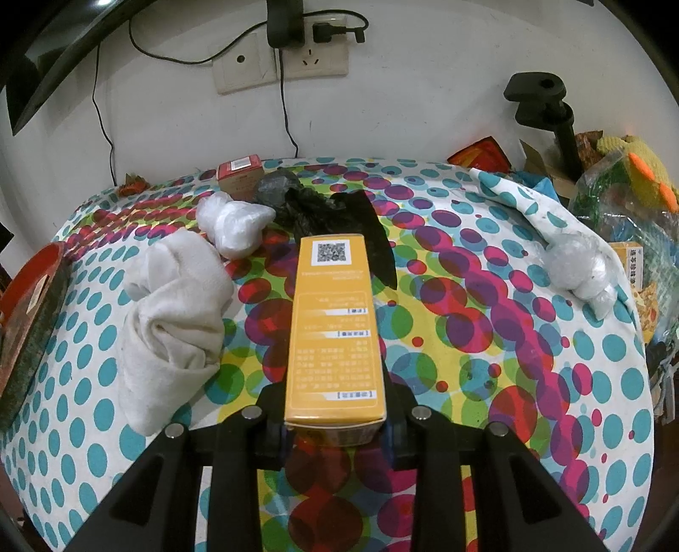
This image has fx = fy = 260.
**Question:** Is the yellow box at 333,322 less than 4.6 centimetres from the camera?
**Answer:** nope

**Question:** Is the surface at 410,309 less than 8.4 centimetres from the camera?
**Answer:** nope

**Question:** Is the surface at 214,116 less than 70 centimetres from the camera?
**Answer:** yep

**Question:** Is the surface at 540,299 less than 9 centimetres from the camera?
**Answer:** nope

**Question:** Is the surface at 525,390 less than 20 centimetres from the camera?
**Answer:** yep

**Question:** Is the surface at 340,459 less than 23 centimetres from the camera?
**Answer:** yep

